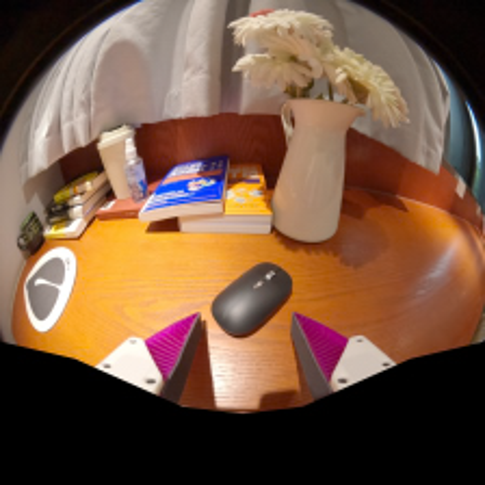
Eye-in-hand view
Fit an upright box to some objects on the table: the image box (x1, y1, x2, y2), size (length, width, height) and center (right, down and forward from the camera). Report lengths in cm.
- black computer mouse: [212, 262, 292, 338], [9.5, 5.5, 3.0], [1.3, 6.6, 20.8] cm

